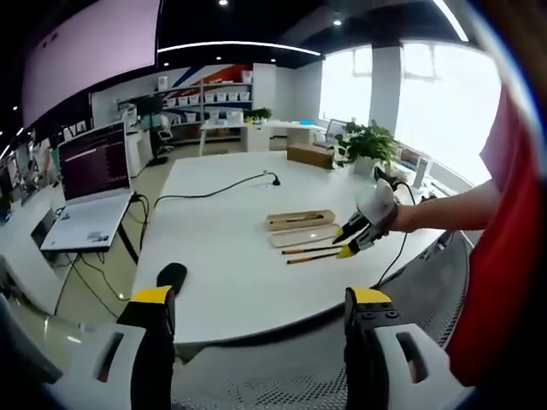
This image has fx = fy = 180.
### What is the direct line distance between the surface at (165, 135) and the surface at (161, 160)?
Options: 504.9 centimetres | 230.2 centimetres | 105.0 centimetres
105.0 centimetres

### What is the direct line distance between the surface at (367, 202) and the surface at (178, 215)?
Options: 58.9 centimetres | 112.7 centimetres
58.9 centimetres

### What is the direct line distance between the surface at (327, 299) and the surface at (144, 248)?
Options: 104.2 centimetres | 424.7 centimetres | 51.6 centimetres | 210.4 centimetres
51.6 centimetres

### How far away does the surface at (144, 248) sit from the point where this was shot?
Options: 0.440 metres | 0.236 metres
0.440 metres

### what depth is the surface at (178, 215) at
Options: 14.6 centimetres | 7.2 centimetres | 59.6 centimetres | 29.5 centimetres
59.6 centimetres

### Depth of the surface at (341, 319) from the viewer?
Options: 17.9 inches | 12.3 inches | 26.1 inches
12.3 inches

